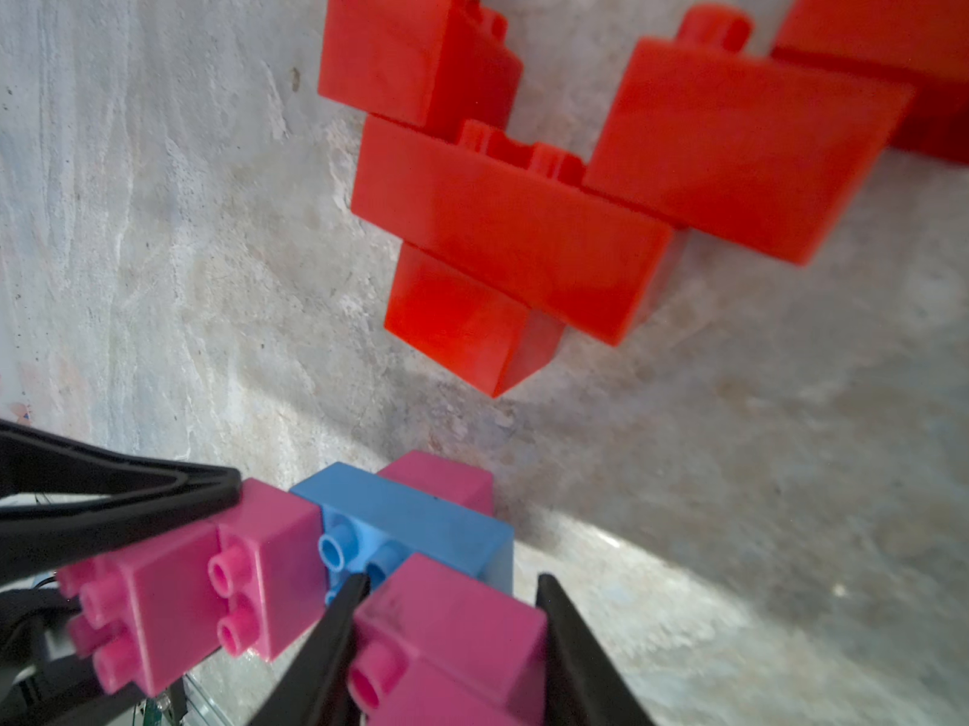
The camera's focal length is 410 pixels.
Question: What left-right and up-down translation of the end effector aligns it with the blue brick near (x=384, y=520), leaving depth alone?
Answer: Correction is 0.8in left and 0.4in up.

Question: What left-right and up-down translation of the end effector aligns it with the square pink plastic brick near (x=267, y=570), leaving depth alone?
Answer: Correction is 1.8in left and 0.2in up.

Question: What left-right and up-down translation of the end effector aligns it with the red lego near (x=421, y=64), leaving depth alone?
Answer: Correction is 0.3in left and 4.0in up.

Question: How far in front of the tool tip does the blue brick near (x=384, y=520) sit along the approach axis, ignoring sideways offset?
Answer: Close to 0.5in.

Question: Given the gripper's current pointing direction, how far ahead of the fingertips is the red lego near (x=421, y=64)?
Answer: Something like 1.1in.

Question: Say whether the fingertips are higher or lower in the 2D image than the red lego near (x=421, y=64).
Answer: In the 2D image, the fingertips appear lower than the red lego near (x=421, y=64).

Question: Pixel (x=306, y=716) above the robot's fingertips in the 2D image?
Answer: No.

